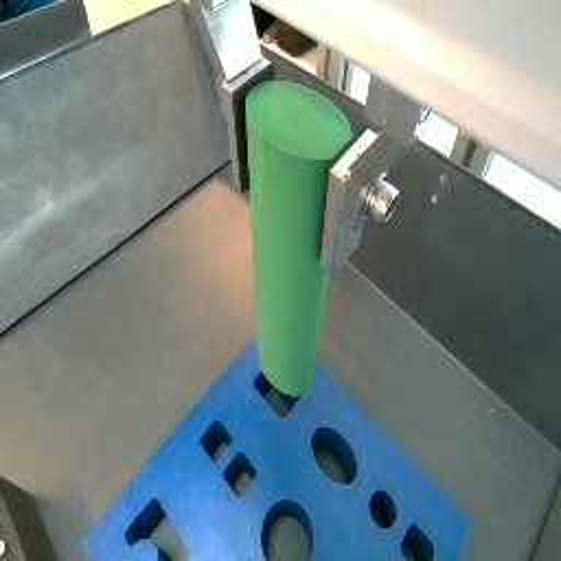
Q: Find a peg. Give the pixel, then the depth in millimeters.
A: 290,285, 152 mm
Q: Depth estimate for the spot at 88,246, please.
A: About 469 mm.
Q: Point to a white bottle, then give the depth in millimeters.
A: I don't see any white bottle in this image.
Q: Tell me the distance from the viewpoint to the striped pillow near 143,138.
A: I can't spot any striped pillow.
